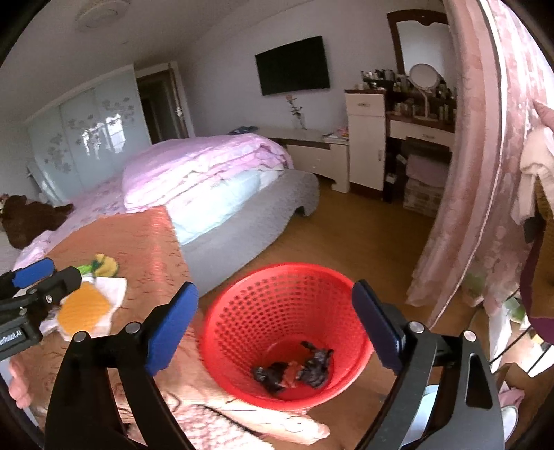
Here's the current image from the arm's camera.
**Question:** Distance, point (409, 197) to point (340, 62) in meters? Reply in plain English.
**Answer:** Around 1.24 metres, point to point.

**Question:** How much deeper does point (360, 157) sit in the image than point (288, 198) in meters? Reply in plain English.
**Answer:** by 0.18 metres

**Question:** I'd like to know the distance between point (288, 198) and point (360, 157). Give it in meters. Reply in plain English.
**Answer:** Best guess: 0.65 metres.

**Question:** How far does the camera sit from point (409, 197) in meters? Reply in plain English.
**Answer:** I'd estimate 1.25 metres.

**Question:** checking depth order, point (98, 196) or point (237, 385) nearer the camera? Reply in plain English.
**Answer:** Point (237, 385) sits closer.

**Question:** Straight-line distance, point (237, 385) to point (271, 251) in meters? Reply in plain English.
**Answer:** Roughly 0.99 metres in a straight line.

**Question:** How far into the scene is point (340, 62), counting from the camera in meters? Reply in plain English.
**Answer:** Estimated at 1.33 metres.

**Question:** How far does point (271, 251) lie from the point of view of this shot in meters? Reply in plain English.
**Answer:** About 1.18 metres.

